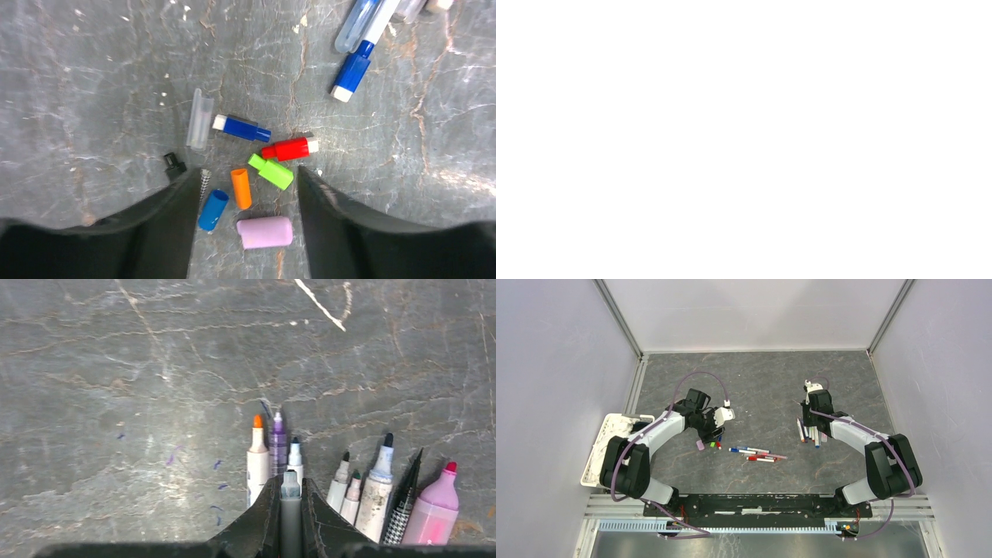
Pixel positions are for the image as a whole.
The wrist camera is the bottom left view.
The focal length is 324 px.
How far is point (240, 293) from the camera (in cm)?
17.4
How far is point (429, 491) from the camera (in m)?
0.179
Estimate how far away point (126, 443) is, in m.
0.188
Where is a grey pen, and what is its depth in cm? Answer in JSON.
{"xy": [291, 522], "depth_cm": 11.5}
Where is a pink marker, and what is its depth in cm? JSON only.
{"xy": [436, 510], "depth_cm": 17.6}
